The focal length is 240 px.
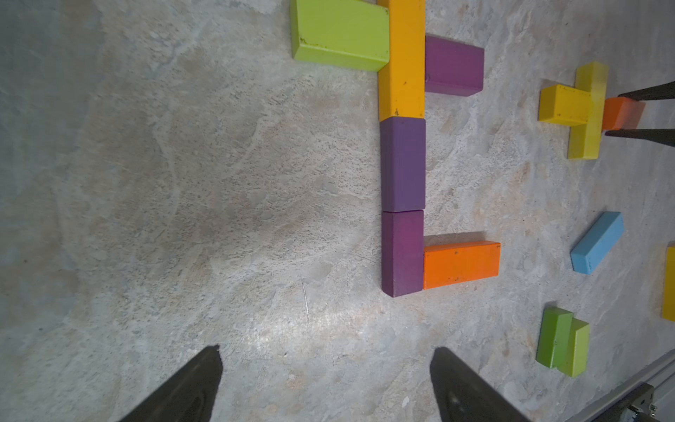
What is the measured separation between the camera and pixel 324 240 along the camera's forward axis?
0.159 meters

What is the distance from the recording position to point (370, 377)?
0.608 feet

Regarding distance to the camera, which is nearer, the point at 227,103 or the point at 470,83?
the point at 227,103

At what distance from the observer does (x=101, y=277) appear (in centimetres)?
11.7

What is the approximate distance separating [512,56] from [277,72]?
0.213 metres

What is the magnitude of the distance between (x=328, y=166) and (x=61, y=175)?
131 millimetres

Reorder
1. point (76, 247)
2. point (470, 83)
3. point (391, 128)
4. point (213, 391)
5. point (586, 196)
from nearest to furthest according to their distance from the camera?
1. point (213, 391)
2. point (76, 247)
3. point (391, 128)
4. point (470, 83)
5. point (586, 196)

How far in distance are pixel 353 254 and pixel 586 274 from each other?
305mm

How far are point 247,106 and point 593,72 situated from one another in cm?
33.4

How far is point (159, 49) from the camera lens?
0.117 m

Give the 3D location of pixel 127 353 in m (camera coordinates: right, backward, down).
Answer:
(-0.106, -0.124, 0.065)

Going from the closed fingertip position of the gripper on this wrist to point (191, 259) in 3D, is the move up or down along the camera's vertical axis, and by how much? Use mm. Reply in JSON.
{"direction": "up", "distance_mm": 31}

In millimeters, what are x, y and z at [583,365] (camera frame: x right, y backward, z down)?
(316, -291, 166)

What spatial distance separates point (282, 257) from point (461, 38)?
20.9 centimetres

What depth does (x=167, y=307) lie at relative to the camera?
129mm

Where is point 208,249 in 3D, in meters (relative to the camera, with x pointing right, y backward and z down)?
(-0.068, -0.133, 0.015)

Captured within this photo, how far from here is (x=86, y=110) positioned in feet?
0.357

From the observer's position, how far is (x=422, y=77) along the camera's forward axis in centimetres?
15.9

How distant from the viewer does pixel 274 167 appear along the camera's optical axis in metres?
0.142

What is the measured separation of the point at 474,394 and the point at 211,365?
3.39 inches

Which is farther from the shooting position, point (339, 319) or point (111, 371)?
point (339, 319)

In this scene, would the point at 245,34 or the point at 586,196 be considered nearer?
the point at 245,34

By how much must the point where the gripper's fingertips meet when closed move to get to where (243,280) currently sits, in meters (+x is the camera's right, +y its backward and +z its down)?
(-0.051, -0.047, -0.017)

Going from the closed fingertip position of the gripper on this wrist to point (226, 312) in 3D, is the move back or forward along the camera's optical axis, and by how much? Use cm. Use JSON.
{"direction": "forward", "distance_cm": 4.5}

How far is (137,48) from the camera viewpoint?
114mm

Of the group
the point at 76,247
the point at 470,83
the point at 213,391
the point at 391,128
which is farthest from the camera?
the point at 470,83

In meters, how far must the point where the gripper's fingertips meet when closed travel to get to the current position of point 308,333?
0.071
